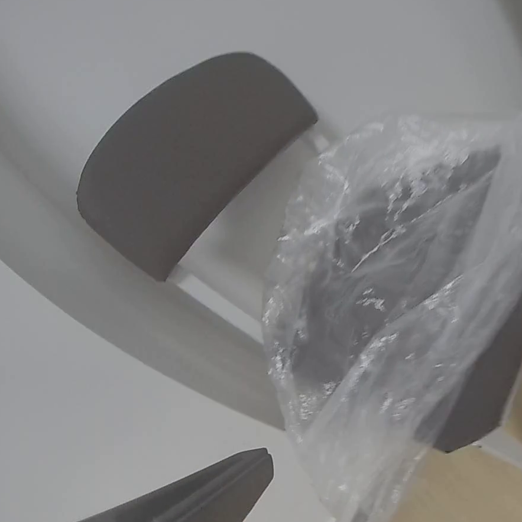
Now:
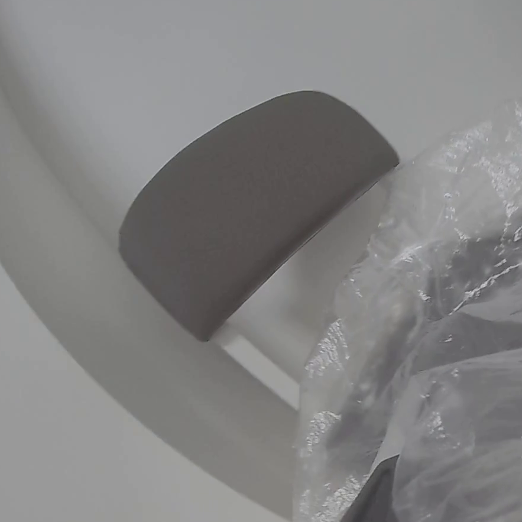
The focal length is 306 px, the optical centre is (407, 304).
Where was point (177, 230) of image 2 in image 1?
[136, 191]
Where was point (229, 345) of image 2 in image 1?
[183, 283]
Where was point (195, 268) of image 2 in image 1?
[156, 223]
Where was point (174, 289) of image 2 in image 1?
[139, 242]
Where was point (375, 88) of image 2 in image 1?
[302, 46]
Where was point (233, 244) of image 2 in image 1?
[185, 201]
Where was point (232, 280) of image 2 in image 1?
[187, 231]
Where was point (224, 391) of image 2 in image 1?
[176, 325]
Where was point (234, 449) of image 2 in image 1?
[197, 369]
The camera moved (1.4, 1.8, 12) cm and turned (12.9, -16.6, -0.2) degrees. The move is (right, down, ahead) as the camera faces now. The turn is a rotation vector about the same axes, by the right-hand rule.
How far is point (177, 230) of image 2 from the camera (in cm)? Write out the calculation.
Same point in image 1: (136, 191)
Lens distortion: too large to triangulate
Depth ≈ 28.3 cm
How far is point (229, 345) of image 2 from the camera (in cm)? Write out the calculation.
Same point in image 1: (183, 283)
Lens distortion: too large to triangulate
Depth ≈ 31.3 cm
